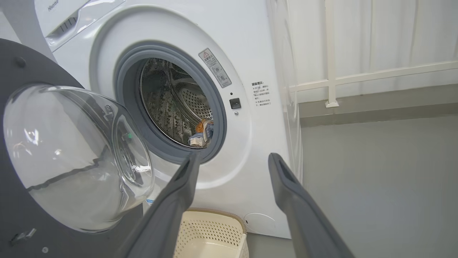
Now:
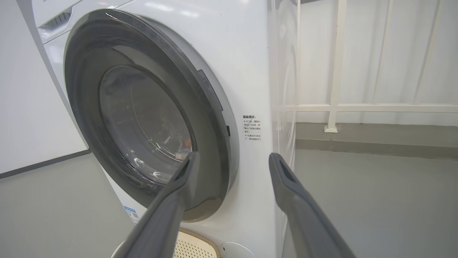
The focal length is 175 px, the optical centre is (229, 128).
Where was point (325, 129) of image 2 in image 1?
[327, 105]
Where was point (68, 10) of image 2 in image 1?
[74, 15]
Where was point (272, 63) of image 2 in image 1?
[272, 29]
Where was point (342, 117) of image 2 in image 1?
[341, 91]
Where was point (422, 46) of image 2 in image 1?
[409, 9]
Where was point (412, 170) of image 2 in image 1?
[416, 131]
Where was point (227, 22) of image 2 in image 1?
out of view
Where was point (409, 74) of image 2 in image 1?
[401, 39]
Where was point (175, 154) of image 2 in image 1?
[189, 140]
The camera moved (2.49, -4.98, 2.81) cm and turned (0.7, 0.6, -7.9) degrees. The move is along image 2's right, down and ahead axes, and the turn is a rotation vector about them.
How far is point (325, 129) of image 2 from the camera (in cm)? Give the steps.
Same point in image 1: (327, 105)
Lens distortion: small
Without the rotation = (327, 105) rotated by (-0.7, -0.6, 7.9) degrees = (327, 121)
Shift in y = 121 − 129 = -8 px, too small to triangulate
Depth ≈ 94.0 cm
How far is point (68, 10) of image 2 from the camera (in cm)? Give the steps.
Same point in image 1: (74, 15)
Lens distortion: too large to triangulate
Depth ≈ 34.2 cm
